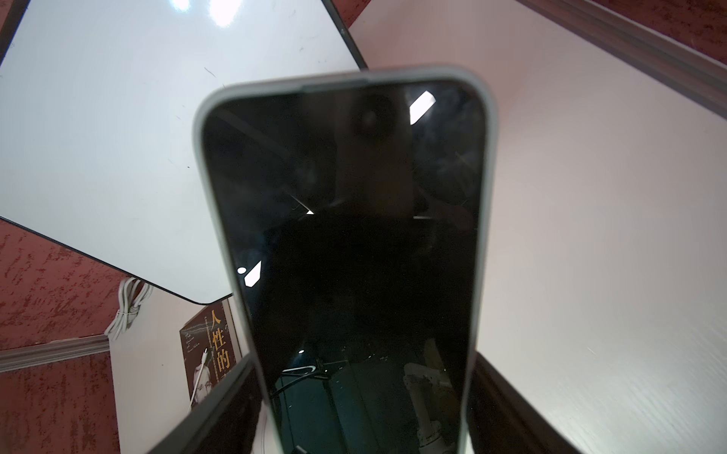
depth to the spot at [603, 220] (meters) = 0.252
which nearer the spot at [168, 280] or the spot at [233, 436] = spot at [233, 436]
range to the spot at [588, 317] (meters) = 0.246
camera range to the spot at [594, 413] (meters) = 0.234
